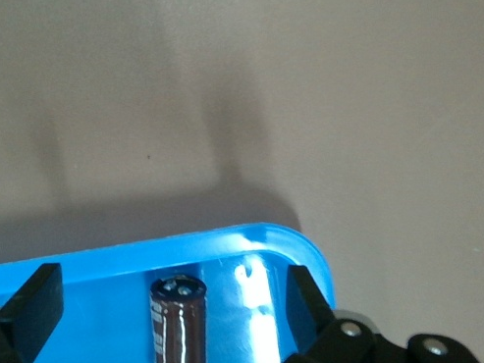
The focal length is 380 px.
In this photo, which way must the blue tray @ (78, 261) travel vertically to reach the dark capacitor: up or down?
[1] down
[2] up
1
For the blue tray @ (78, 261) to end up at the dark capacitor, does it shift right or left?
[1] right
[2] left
1
